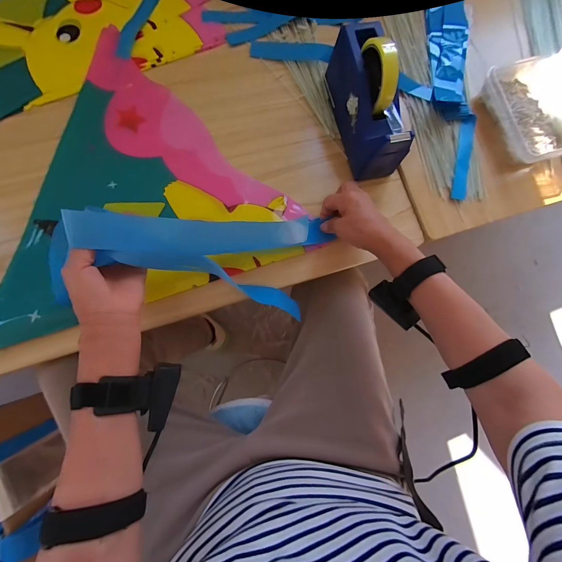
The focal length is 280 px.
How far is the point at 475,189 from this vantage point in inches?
19.22

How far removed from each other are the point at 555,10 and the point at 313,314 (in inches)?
30.21

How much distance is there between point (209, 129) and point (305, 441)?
19.88 inches

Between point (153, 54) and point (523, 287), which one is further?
point (523, 287)

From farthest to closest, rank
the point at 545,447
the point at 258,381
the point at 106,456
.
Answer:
the point at 258,381
the point at 106,456
the point at 545,447

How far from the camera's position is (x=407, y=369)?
2.974ft

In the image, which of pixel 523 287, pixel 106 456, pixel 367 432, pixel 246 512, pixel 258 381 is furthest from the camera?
pixel 523 287

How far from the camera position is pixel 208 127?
0.468 metres

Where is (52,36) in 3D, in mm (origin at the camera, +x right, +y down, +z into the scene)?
(-372, -397, 457)

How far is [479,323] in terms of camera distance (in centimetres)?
27.8

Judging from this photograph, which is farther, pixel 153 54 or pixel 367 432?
pixel 153 54

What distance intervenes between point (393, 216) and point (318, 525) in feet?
1.423

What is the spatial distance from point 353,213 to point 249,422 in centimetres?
36.7

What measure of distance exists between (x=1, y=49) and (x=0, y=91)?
2.43 inches

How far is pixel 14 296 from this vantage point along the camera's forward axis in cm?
39.0

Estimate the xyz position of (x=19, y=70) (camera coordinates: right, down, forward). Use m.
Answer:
(-0.422, -0.341, 0.454)

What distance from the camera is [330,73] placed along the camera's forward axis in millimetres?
468

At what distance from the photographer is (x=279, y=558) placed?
9.12 inches

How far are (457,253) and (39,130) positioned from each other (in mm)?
1369

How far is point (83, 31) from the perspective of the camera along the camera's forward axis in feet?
1.532

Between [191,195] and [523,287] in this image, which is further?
[523,287]

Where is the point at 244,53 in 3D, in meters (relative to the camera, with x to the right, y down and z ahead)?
(-0.064, -0.400, 0.492)

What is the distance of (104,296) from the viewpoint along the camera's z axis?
30.1 centimetres
